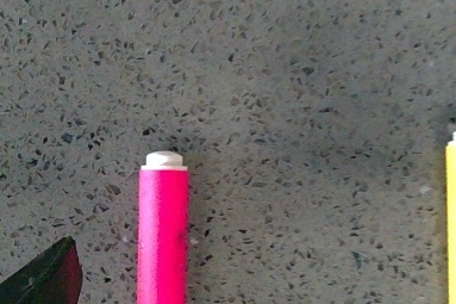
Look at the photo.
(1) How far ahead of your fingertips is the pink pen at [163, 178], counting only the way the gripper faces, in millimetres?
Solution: The pink pen at [163, 178] is 43 millimetres ahead.
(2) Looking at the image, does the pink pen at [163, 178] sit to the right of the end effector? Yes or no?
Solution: No.
